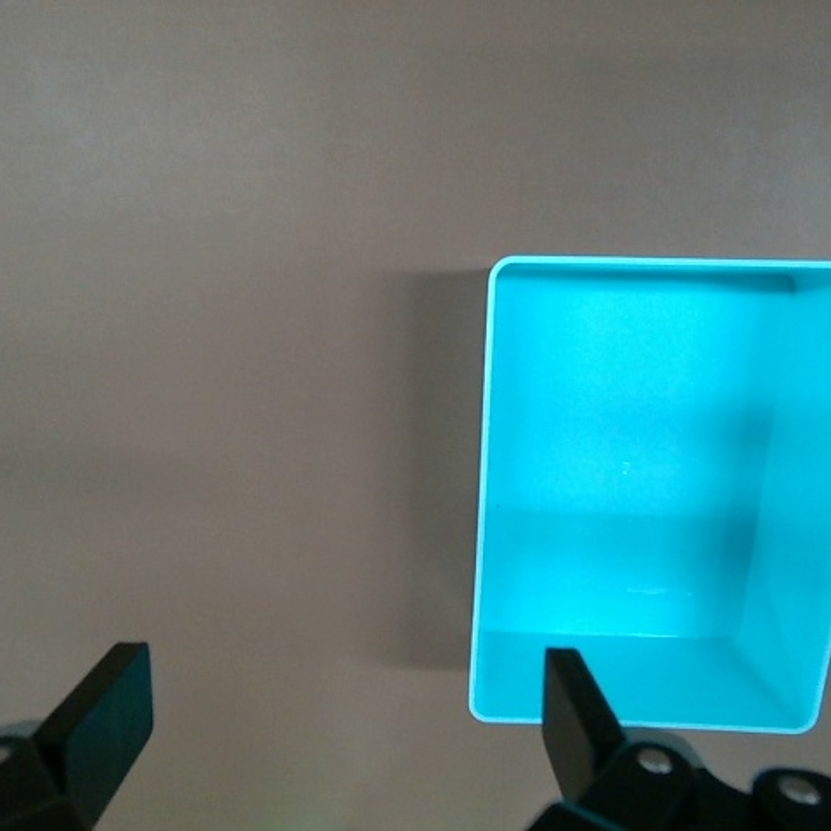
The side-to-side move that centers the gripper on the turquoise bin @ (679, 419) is 22.8 cm right.
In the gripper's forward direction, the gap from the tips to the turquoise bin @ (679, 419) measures 34.5 cm.
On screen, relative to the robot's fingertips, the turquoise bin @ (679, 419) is higher.
